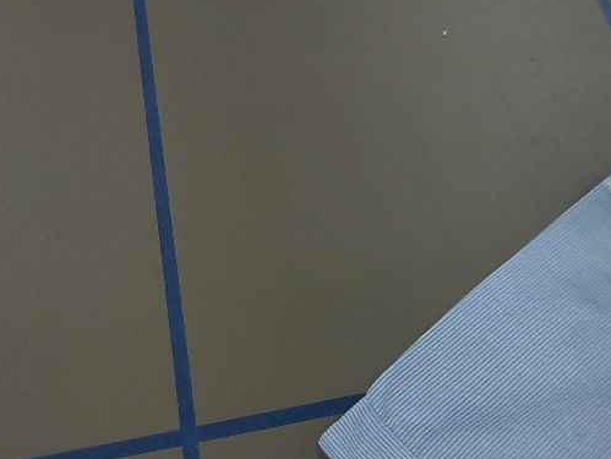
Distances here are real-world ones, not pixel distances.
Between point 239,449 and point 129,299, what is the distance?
12.5 cm

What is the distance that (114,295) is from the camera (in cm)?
39.1

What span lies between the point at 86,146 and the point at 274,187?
0.147 meters

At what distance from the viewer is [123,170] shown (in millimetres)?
426

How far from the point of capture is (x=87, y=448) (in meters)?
0.354

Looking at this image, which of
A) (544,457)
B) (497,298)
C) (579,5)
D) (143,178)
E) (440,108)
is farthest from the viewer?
(579,5)

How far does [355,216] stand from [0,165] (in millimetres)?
267

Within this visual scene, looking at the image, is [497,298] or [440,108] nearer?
[497,298]

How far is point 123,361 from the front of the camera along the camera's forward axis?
0.374 metres

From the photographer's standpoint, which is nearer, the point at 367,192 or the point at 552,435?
the point at 552,435

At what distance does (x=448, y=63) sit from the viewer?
47.0 cm

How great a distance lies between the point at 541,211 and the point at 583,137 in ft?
0.250

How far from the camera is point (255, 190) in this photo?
0.422 m

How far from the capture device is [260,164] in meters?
0.431

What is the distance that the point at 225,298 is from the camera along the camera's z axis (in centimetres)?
39.2

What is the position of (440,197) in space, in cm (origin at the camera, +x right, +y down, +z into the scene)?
(10.0, -2.4, 42.4)

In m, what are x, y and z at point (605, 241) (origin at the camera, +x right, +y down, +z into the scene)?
(0.218, 0.009, 0.413)

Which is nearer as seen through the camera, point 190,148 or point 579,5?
point 190,148

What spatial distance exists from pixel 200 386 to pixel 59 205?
0.169 meters

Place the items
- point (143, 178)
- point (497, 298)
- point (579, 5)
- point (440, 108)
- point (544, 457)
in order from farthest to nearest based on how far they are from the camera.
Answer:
point (579, 5)
point (440, 108)
point (143, 178)
point (497, 298)
point (544, 457)

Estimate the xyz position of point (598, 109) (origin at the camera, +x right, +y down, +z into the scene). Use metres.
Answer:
(0.234, -0.096, 0.457)

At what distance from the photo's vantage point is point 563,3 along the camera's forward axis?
0.497 m

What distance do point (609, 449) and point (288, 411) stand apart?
0.204m
